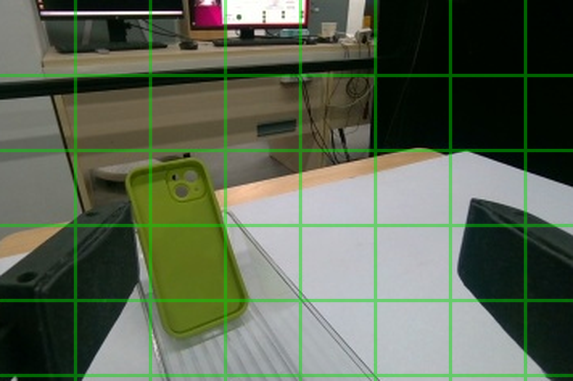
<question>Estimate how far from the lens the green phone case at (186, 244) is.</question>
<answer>Its depth is about 31.2 centimeters.</answer>
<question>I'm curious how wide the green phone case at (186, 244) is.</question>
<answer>Somewhere near 7.5 centimeters.</answer>
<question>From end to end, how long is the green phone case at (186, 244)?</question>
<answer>Roughly 16.0 centimeters at its longest.</answer>
